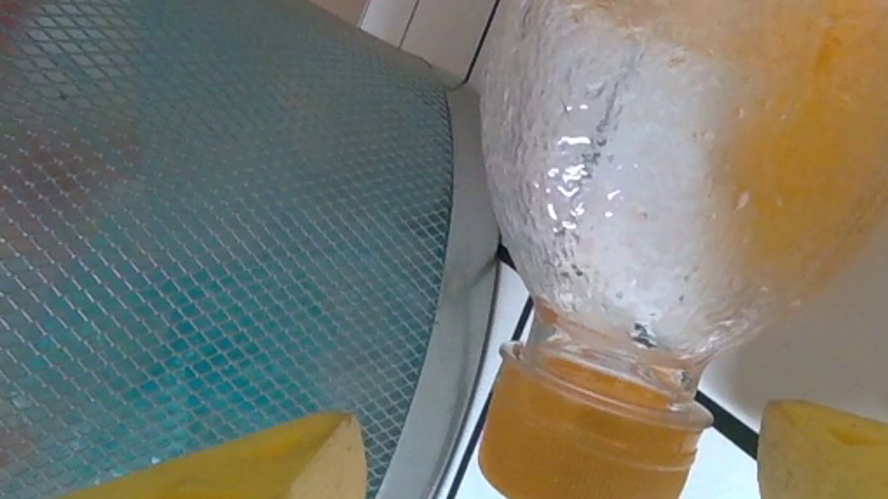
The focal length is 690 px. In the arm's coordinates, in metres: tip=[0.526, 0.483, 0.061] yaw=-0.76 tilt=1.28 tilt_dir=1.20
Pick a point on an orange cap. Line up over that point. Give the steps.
Orange cap: pixel (595, 452)
Going straight down, the gripper lands at: (756, 485)
Error right in the picture ≈ 0.015 m (measured parallel to the ground, though from here the point appears left of the landing spot)
Error up in the picture ≈ -0.005 m (measured parallel to the ground, though from here the point appears above the landing spot)
Picture right, in the arm's axes = (cos(yaw), sin(yaw)) = (cos(-0.76), sin(-0.76)) = (0.725, -0.689)
Picture up, in the arm's axes = (-sin(yaw), cos(yaw)) = (0.689, 0.725)
Move = error right × picture right + error up × picture up = 0.015 × (0.725, -0.689) + (-0.005) × (0.689, 0.725) = (0.007, -0.014) m
Goal = tip + move = (0.526, 0.483) + (0.007, -0.014) = (0.533, 0.469) m
Distance to move = √(0.007² + (-0.014)²) = 0.016 m
Lined up before moving (within 0.02 m)? 0.016 < 0.02, so yes
